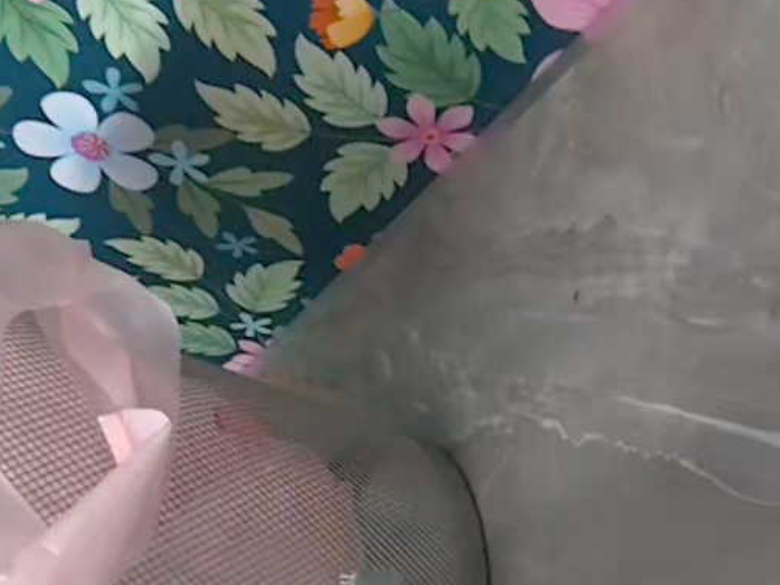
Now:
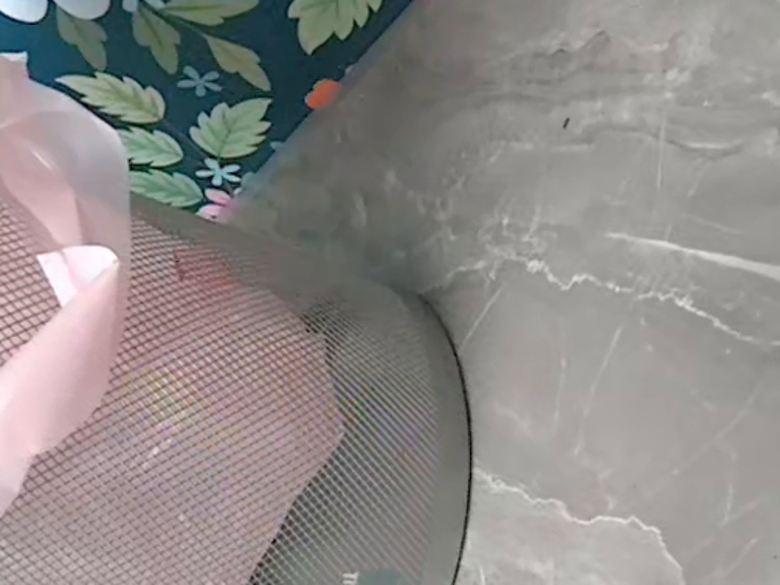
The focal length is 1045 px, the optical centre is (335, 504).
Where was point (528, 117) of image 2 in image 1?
[541, 288]
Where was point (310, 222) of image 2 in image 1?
[337, 373]
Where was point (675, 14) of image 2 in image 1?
[672, 204]
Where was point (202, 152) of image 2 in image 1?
[237, 307]
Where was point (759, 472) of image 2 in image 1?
out of view
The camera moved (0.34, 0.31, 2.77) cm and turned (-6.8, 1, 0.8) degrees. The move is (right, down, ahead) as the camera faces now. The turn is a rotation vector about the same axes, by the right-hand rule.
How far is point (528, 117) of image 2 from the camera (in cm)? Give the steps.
Same point in image 1: (541, 288)
Lens distortion: small, but non-square pixels can throw off triangulation
Estimated depth ≈ 45.9 cm
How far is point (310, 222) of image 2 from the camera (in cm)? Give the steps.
Same point in image 1: (337, 373)
Lens distortion: small, but non-square pixels can throw off triangulation
Estimated depth ≈ 63.9 cm
